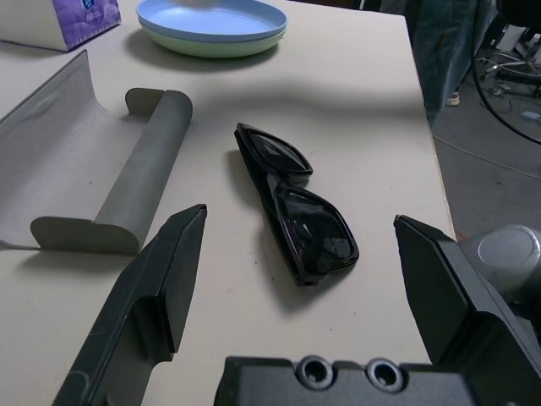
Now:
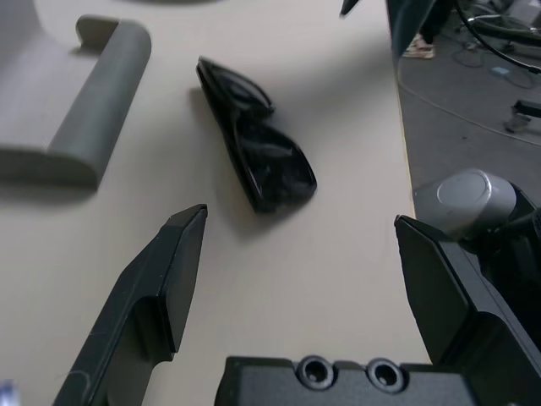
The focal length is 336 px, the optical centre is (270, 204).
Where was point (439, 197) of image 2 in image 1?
[480, 255]
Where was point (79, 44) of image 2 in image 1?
[128, 113]
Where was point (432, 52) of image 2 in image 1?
[458, 98]
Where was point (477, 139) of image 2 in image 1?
[512, 184]
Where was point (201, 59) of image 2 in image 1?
[240, 125]
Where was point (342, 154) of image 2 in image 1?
[382, 218]
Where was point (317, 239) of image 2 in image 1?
[361, 315]
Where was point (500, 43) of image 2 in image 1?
[528, 88]
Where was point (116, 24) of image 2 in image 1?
[162, 93]
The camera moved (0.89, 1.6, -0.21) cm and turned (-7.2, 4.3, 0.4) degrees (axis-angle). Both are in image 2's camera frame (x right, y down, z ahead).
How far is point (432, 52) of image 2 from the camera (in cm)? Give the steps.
Same point in image 1: (458, 98)
Lens distortion: small
Corrected for the turn = (458, 98) rotated by (7.2, -4.3, -0.4) degrees = (433, 53)
Disparity in x = 433 - 432 = 1 px, too small to triangulate
Depth by eye ≈ 197.7 cm
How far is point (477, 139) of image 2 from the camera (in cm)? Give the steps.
Same point in image 1: (512, 184)
Lens distortion: small
Corrected for the turn = (512, 184) rotated by (7.2, -4.3, -0.4) degrees = (479, 142)
Disparity in y = 142 - 139 = 3 px, too small to triangulate
Depth by eye ≈ 151.9 cm
